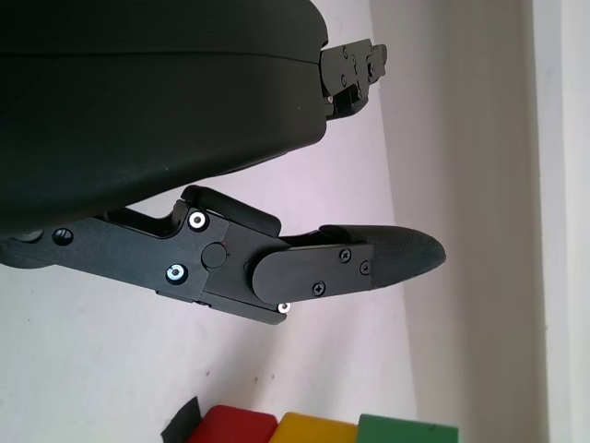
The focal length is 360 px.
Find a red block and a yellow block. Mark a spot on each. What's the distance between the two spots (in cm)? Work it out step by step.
Red block: at (224, 425), depth ≈ 20.1 cm
Yellow block: at (298, 428), depth ≈ 18.9 cm
Gap in the image plane ≈ 4.1 cm
Depth gap = 20.1 - 18.9 = 1.2 cm
Total distance = sqrt(gap in the image plane^2 + depth gap^2) = sqrt(4.1^2 + 1.2^2) = 4.3 cm
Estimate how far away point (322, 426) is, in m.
0.19
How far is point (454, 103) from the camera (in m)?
0.48
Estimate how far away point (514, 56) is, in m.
0.44
